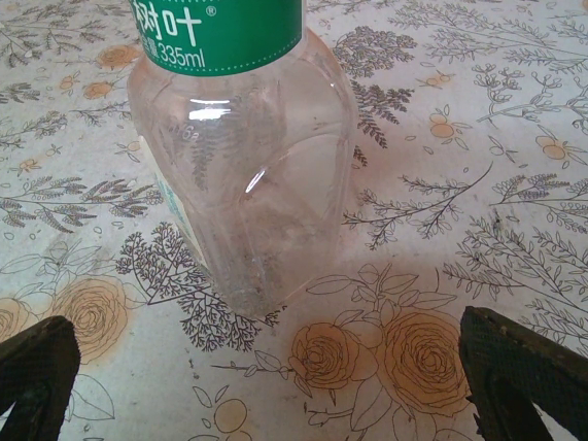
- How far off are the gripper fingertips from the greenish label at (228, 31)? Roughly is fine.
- About 0.07 m.
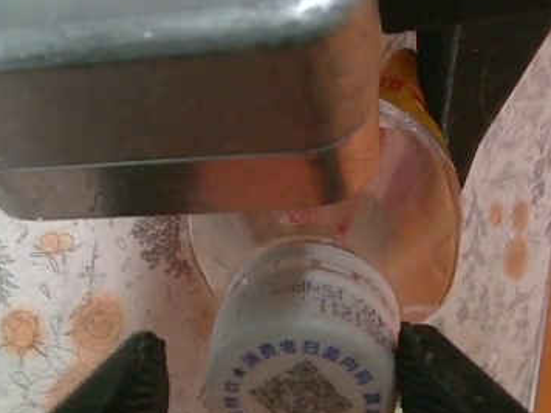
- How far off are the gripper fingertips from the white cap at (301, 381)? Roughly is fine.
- About 0.01 m.
